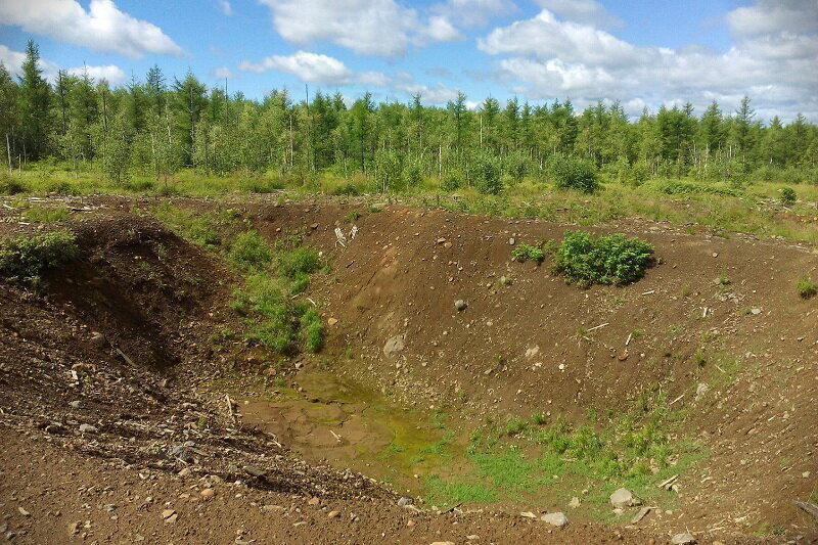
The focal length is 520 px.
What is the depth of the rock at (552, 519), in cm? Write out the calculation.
Opposite edges: (541, 519), (567, 519)
Actual size: about 33.6 cm
Size in the image = 567 - 541 = 26 px
Distance from the camera = focal length * actual size / size in the image = 520 * 33.6 / 26 = 672.0 cm
